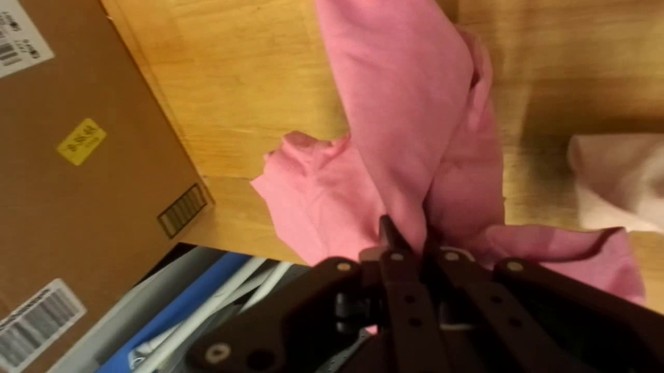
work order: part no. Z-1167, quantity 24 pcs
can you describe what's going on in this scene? a black gripper is reaching down and holding a piece of pink fabric over a wooden surface. a cardboard box sits on the left, with some blue, white and grey items next to it, and a pale piece of cloth lies off to the right.
Is the separation between the spot at pixel (83, 176) and the camera under 20 cm? no
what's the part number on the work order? it's Z-1167
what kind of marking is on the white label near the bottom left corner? it has a barcode made of dark vertical lines.
I need to know which of the spot at pixel (194, 135) and the spot at pixel (321, 181) is farther from the camera. spot at pixel (194, 135)
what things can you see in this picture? there's a black gripper, pink fabric, a pale cloth, a cardboard box with labels, some blue and white items, and a wooden surface.
So how far away from us is the spot at pixel (126, 269) in this picture, in centimetres? Number only. 43.4
Please report the distance between the lens and the brown cardboard box at (98, 197). Answer in centimetres. Number only. 40.5
